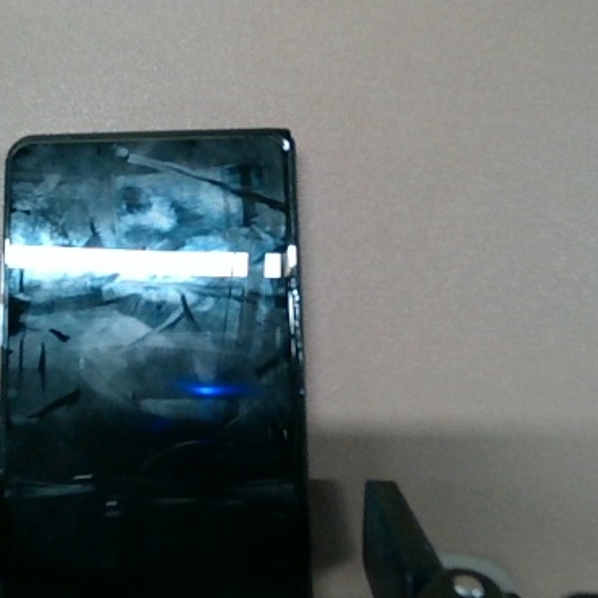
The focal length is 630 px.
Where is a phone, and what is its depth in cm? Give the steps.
Pixel: (152, 532)
Edge pixels: (2, 391), (303, 391)
Apparent span = 303 - 2 = 301 px
Physical span ≈ 7.1 cm
Depth = focal length · physical span / apparent span = 630 · 7.1 / 301 = 14.9 cm
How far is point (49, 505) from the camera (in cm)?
14.4
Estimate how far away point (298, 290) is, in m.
0.151
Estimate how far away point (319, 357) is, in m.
0.158
